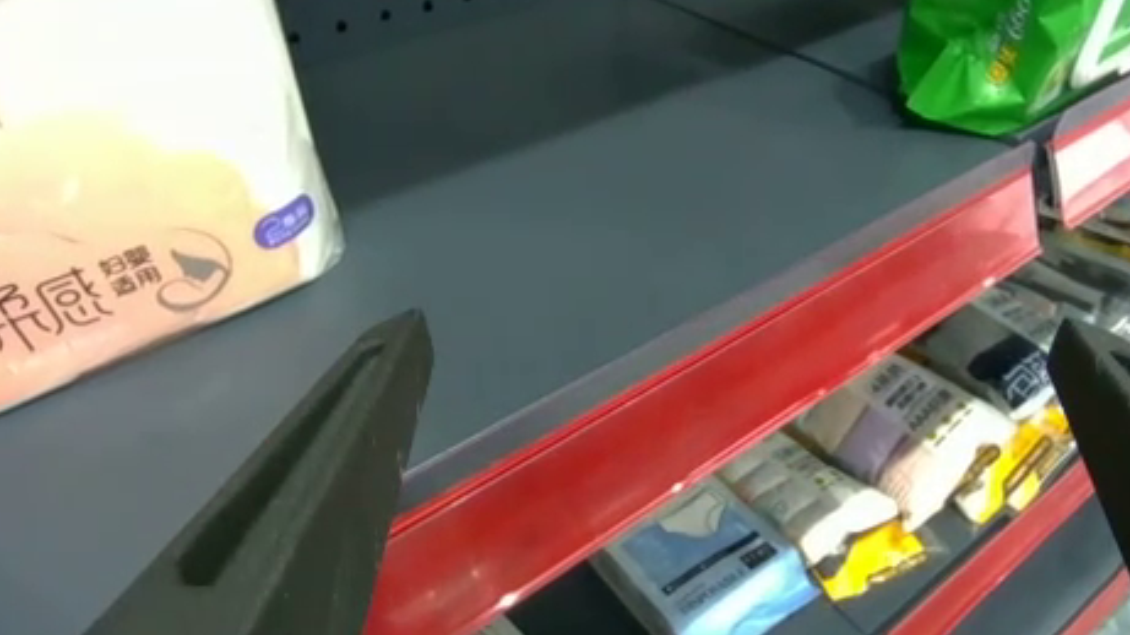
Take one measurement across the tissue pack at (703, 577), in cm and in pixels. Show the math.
Actual size ≈ 13.3 cm
Edges: (642, 625), (772, 524)
Size in the image = √((772 - 642)² + (625 - 524)²) = 165 px
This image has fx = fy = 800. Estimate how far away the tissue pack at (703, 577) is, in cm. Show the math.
Distance from the camera = focal length · actual size / size in the image = 800 · 13.3 / 165 = 64.5 cm
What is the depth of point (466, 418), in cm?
23.5
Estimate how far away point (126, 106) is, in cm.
22.4
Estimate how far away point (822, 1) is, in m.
0.489
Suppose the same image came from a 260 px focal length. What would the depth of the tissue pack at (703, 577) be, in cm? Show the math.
Distance from the camera = focal length · actual size / size in the image = 260 · 13.3 / 165 = 21.0 cm
